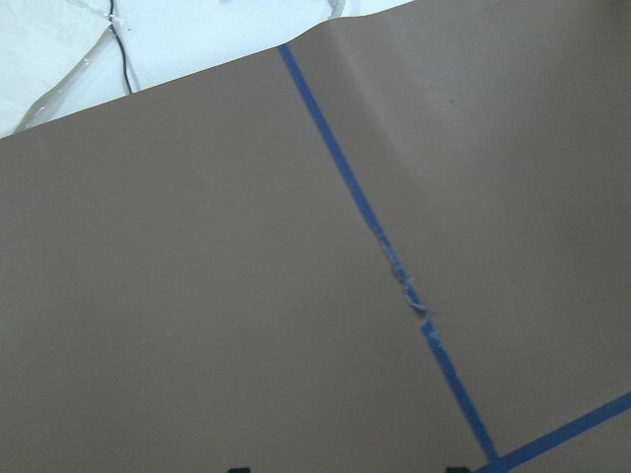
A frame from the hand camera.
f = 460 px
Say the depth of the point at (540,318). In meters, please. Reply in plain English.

The camera sees the point at (540,318) at a depth of 0.361 m.

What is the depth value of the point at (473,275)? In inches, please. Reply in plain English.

Relative to the camera, the point at (473,275) sits at a depth of 14.6 in.

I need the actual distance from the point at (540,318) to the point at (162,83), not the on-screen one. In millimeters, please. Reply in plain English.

In the real scene, the point at (540,318) and the point at (162,83) are separated by 396 mm, point to point.

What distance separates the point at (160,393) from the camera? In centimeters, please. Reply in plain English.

From where the picture was taken, the point at (160,393) is about 35.4 cm away.

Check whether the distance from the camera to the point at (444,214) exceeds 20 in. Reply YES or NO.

NO

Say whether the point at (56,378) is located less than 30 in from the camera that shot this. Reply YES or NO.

YES

